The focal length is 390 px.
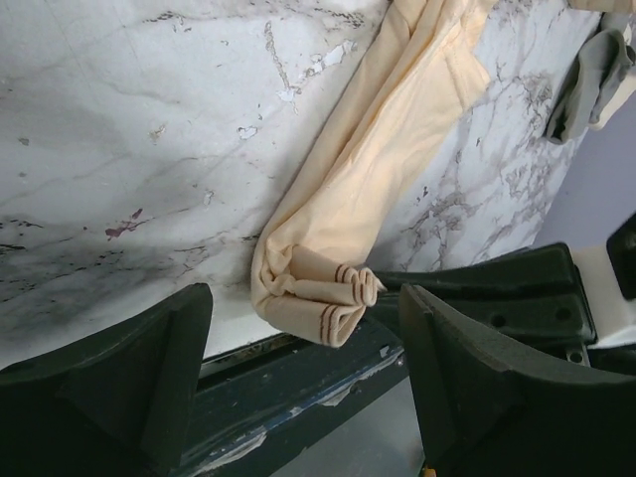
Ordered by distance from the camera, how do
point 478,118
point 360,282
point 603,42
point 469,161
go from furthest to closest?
1. point 603,42
2. point 469,161
3. point 478,118
4. point 360,282

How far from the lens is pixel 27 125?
0.337 feet

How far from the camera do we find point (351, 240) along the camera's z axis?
0.217 metres

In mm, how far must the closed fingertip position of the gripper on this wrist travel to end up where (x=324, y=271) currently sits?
38

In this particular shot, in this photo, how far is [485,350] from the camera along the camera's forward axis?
0.271ft

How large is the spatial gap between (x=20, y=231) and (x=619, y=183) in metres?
0.806

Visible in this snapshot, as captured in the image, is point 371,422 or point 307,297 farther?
point 371,422

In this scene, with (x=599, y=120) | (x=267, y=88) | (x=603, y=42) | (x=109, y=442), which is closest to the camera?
(x=109, y=442)

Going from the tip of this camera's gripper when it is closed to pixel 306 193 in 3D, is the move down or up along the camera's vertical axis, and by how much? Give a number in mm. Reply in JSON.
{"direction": "up", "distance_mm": 42}

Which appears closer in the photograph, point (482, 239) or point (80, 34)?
point (80, 34)

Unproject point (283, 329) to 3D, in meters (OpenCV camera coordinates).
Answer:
(-0.018, 0.041, 0.188)

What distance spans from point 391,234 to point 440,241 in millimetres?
102

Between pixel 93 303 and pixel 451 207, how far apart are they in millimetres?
294

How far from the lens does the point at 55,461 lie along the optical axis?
0.213 ft

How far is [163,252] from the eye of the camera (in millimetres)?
151

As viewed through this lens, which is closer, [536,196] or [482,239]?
[482,239]

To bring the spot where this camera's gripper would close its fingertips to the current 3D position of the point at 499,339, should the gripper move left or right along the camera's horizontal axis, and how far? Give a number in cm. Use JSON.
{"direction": "right", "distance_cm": 4.8}

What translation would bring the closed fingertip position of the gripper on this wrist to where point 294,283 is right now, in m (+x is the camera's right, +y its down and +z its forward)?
(-0.006, 0.001, 0.039)

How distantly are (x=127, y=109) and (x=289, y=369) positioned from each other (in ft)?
0.648

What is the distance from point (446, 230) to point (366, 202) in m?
0.183

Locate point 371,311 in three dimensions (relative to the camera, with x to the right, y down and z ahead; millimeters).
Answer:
(29, 40, 226)

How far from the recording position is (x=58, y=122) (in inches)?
4.23

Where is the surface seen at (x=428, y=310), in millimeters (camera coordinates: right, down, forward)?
(31, 19, 112)

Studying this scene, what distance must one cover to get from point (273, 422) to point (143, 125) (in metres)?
0.226

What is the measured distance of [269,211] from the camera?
184 mm

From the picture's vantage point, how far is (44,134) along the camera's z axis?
0.106 m

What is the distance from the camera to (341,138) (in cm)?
18.5
